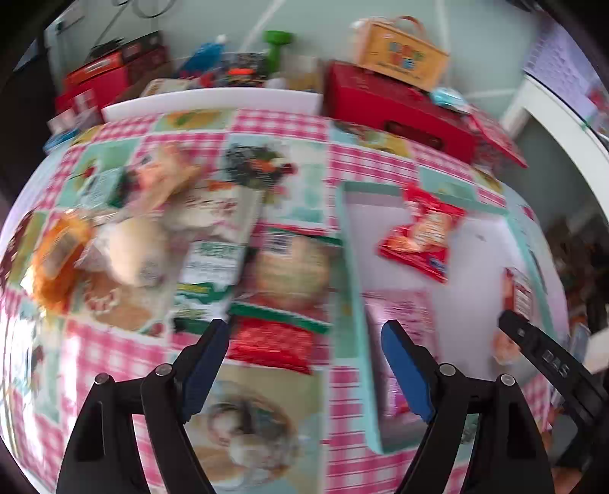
lens-to-point at (x=238, y=358) distance (inches) = 5.8
line length the point at (x=238, y=358) to the point at (x=290, y=260) (inches) = 3.1
distance from the point at (x=338, y=264) to the point at (x=346, y=300) (inches) = 1.3
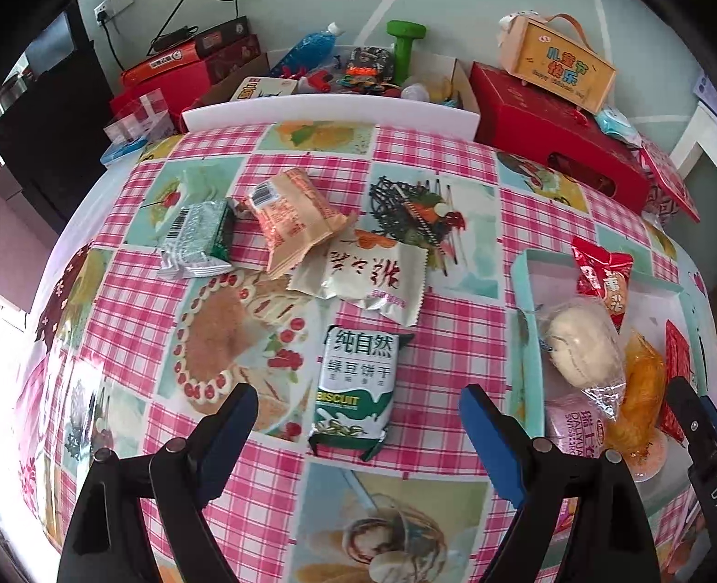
lens-to-point at (x=131, y=218) distance (inches) = 9.1
line length the point at (x=131, y=218) to the point at (x=597, y=307) (inches) = 17.0
distance from the point at (x=305, y=69) to the point at (x=343, y=139) (inches) = 12.7
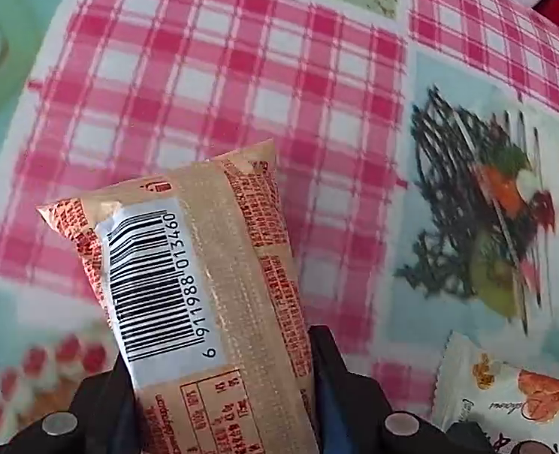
lens-to-point at (x=330, y=274) distance (inches) = 5.7
line length the point at (x=330, y=274) to the point at (x=102, y=133) (inches) = 3.3
distance from the point at (x=207, y=345) to the point at (x=300, y=155) (inches) = 3.1
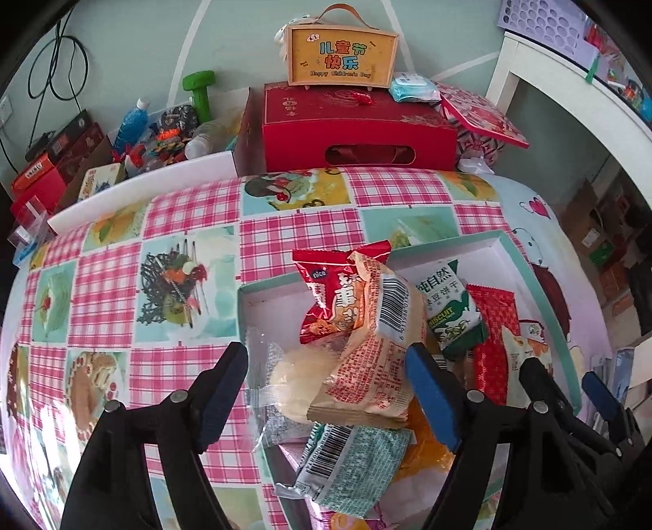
lens-to-point at (x=155, y=449) distance (inches) = 5.7
line length the point at (x=202, y=305) to the point at (x=254, y=389) (inches) = 4.0
distance from the point at (x=301, y=196) to the point at (x=480, y=411) (inches) = 9.8
